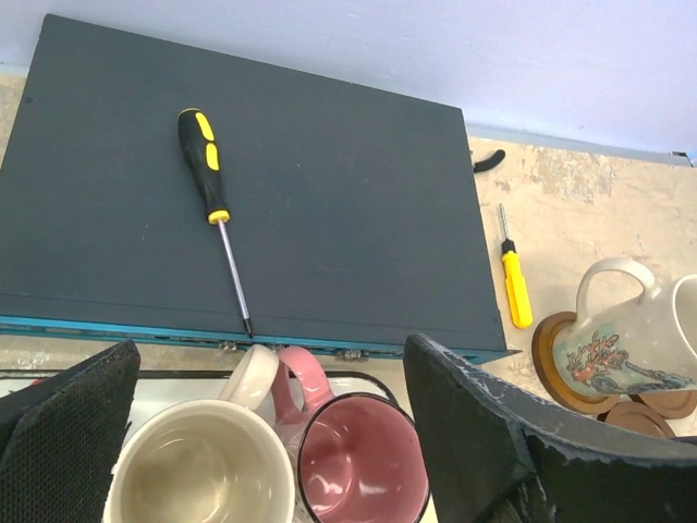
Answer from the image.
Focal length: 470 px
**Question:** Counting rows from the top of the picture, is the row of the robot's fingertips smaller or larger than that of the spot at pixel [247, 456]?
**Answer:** The row number is smaller for the robot's fingertips.

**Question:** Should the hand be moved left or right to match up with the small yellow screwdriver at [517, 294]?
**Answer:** Right, as far as I can tell.

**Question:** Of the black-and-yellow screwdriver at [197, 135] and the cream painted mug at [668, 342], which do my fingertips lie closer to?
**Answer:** Go with the black-and-yellow screwdriver.

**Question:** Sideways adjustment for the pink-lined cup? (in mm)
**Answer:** Just about 42 millimetres right.

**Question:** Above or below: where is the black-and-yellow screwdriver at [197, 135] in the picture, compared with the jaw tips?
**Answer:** The black-and-yellow screwdriver at [197, 135] appears above the jaw tips in the picture.

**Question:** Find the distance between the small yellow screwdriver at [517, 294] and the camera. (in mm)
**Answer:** It's about 501 millimetres away.

